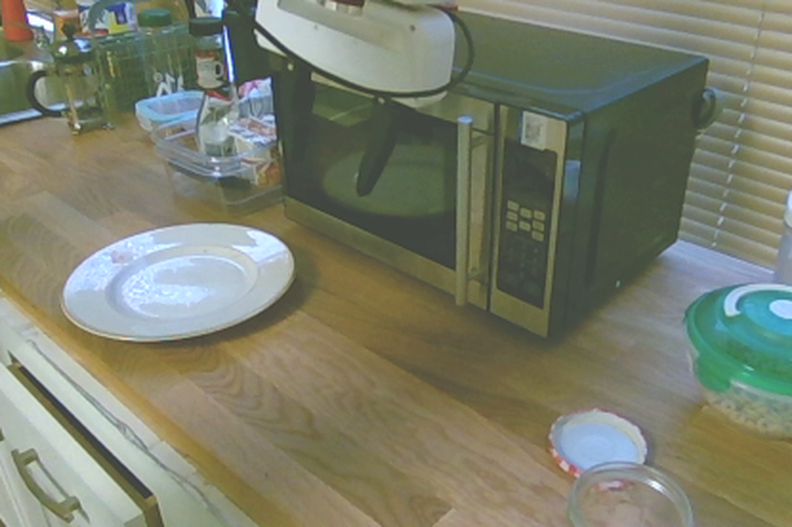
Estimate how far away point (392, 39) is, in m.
0.60
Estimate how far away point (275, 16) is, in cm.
66.2
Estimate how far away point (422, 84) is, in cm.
58.6
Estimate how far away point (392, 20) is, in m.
0.58
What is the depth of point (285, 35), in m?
0.66
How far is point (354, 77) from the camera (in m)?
0.63
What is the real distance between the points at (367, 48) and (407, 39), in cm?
4.3
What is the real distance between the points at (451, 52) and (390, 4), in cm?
6.0
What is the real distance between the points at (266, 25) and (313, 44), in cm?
5.9
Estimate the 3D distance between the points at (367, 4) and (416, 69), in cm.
6.3
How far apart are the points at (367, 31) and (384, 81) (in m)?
0.04
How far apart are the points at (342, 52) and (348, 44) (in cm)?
0.9
